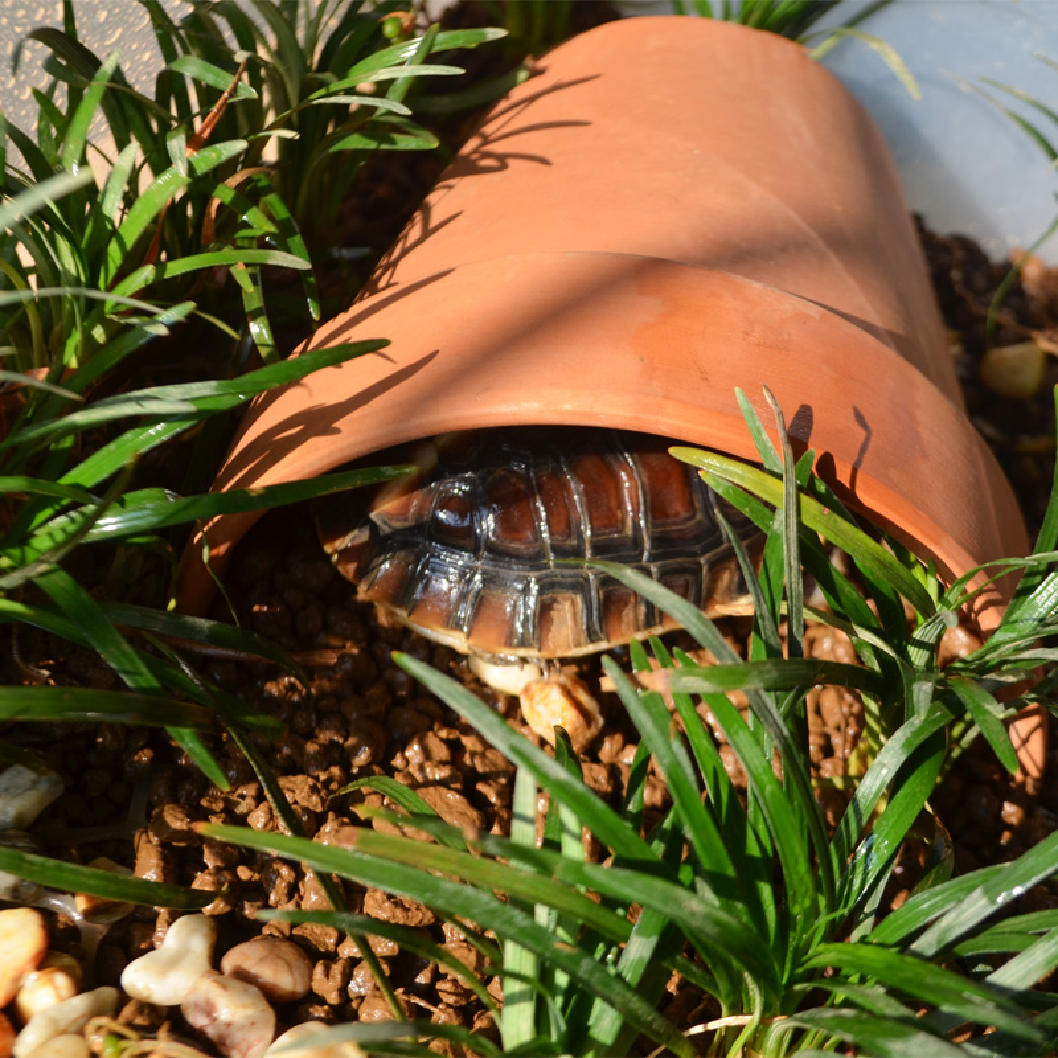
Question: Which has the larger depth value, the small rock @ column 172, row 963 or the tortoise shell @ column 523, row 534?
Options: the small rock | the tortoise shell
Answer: the tortoise shell

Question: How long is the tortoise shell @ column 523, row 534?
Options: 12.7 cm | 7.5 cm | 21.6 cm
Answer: 12.7 cm

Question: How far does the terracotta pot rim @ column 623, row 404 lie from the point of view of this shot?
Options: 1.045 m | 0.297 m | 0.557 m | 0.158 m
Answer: 0.297 m

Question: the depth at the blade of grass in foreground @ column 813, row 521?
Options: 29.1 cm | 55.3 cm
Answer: 29.1 cm

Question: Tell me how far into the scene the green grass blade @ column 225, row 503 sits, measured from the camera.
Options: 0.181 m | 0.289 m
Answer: 0.289 m

